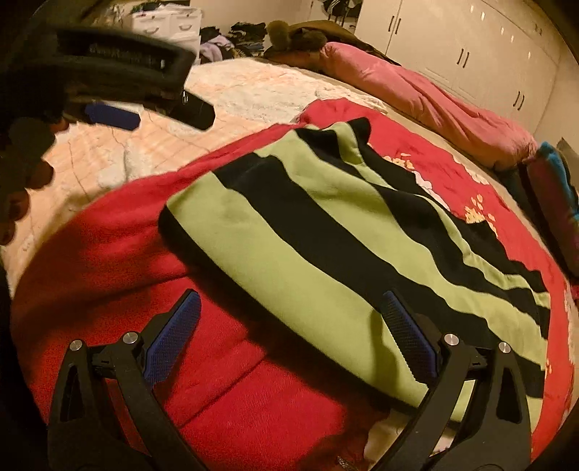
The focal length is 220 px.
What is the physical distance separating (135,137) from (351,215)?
29.4 cm

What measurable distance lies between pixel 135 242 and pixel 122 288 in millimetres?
35

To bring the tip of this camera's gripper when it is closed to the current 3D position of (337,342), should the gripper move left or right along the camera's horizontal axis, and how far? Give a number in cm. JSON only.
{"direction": "right", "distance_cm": 2.3}

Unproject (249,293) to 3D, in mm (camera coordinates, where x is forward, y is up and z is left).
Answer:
(115, -33, 21)

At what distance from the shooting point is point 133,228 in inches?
5.21

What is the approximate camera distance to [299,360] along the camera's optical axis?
0.370 feet

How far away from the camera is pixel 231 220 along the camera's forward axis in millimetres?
129

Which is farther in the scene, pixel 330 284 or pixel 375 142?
pixel 375 142

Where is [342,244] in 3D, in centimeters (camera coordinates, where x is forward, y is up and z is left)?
(14.2, -0.9, -3.5)

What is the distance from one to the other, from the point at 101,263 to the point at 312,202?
153 millimetres

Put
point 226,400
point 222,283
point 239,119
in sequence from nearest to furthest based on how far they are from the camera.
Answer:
1. point 226,400
2. point 222,283
3. point 239,119

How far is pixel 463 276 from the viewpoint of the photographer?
0.520ft

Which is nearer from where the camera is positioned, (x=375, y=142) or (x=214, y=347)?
(x=214, y=347)

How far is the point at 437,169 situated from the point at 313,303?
0.354 meters

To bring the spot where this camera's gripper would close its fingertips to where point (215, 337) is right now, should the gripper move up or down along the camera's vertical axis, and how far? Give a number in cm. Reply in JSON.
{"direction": "down", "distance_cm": 2.1}

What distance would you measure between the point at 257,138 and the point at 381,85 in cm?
64.6

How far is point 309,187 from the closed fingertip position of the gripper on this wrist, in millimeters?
74

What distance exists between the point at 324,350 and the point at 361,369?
23 millimetres

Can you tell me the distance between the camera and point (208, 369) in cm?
9.4

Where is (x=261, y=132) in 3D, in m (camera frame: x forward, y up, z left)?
(0.267, 0.126, 0.035)

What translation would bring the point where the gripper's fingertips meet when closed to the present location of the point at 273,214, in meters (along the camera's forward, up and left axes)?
(0.007, 0.046, 0.011)

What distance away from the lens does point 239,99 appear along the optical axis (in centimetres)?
36.7

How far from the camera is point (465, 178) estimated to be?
13.32 inches

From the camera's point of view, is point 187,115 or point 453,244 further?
point 453,244

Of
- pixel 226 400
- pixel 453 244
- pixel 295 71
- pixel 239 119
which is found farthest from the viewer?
pixel 295 71

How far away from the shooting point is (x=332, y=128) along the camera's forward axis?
201mm

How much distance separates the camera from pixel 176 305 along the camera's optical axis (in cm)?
9.0
